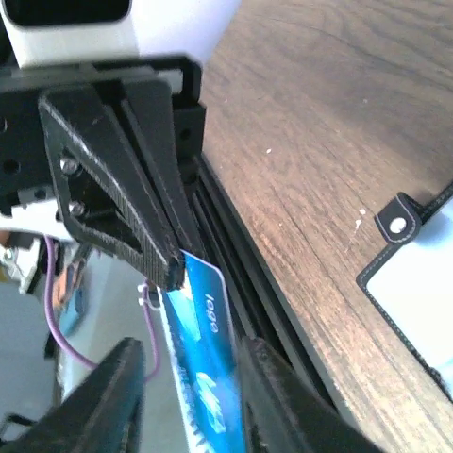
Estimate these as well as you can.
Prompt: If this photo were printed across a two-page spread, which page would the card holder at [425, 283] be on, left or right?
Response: right

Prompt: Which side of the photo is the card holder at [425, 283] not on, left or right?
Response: left

